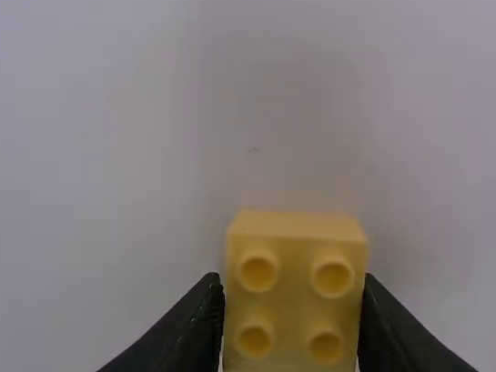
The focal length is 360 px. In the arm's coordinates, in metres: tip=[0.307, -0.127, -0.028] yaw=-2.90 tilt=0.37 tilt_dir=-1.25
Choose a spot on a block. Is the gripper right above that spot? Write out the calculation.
Block: at (297, 266)
Where the gripper would land: (287, 293)
Offset right in the image ≈ 0.003 m
Offset up in the image ≈ 0.013 m
Image right, in the arm's axes = (cos(yaw), sin(yaw)) = (cos(-2.90), sin(-2.90)) = (-0.971, -0.239)
Image up, in the arm's axes = (-sin(yaw), cos(yaw)) = (0.239, -0.971)
Move = offset right * image right + offset up * image up = 0.003 * (-0.971, -0.239) + 0.013 * (0.239, -0.971) = (0.000, -0.013) m
Target = tip + move = (0.307, -0.127) + (0.000, -0.013) = (0.307, -0.140) m
Distance to move = sqrt(0.000^2 + (-0.013)^2) = 0.013 m
Lined up (within 0.02 m)? 0.013 < 0.02, so yes
